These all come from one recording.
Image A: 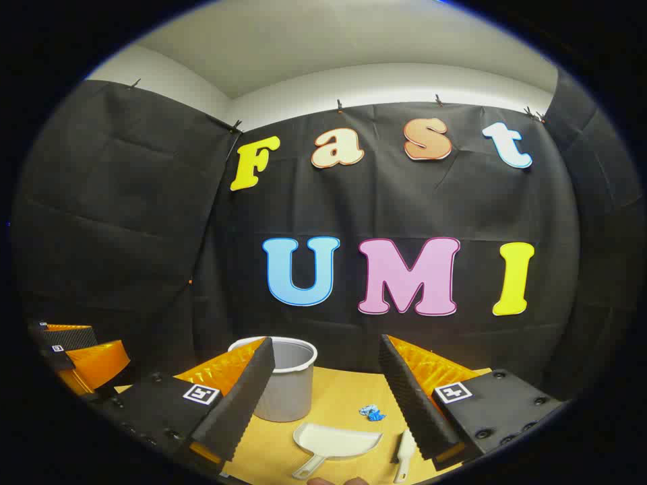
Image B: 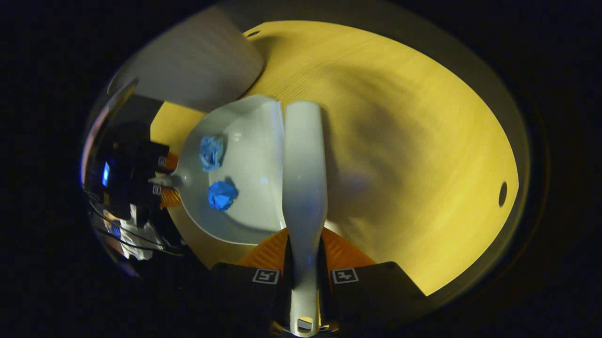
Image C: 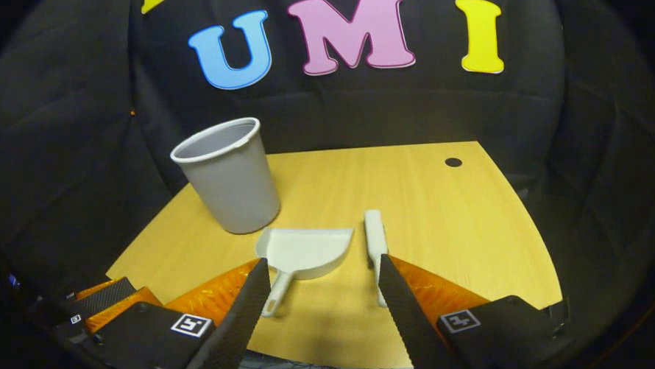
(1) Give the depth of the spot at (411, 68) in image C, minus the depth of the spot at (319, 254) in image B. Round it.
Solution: 0.40 m
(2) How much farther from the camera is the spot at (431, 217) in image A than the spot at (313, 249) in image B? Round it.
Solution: 0.64 m
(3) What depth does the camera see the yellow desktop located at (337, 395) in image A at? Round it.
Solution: Around 0.60 m
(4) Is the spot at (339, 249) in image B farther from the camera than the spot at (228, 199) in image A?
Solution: No
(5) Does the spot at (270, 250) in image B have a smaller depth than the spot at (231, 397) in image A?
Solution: No
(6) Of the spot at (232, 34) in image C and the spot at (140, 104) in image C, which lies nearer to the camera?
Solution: The spot at (232, 34) in image C
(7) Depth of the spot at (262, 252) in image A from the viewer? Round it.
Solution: Around 0.99 m
